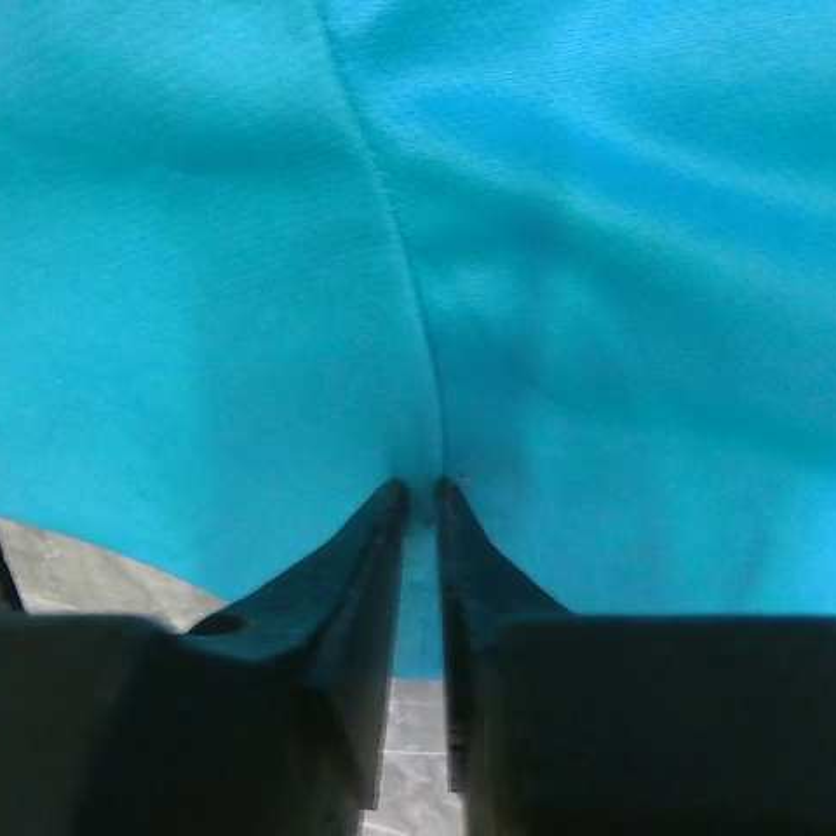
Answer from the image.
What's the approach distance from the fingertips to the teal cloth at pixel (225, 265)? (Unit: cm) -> 2.3 cm
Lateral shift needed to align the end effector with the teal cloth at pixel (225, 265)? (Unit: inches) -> Left: 1.4 in
